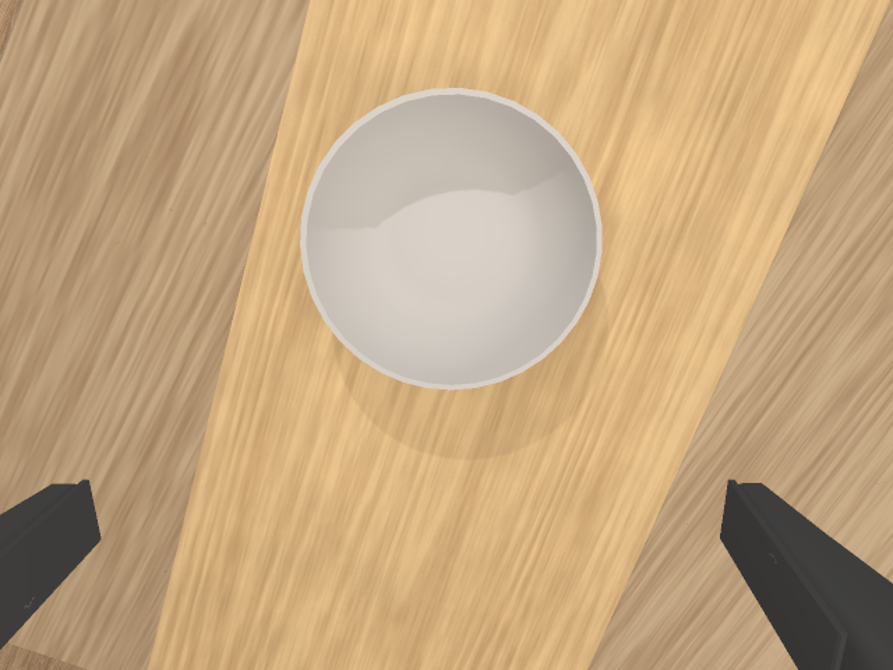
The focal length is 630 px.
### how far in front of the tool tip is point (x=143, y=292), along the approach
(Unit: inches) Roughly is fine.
Approx. 10 inches.

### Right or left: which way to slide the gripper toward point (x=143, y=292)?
Going by the photo, left.

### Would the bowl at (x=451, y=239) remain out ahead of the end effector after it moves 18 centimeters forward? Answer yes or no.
Yes

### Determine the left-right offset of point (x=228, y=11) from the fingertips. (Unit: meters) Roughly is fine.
0.11 meters to the left or so.

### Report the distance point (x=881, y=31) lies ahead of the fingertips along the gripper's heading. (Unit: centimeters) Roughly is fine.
Looks like 30 centimeters.

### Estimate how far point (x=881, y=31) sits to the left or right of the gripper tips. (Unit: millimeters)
Approximately 241 millimeters to the right.

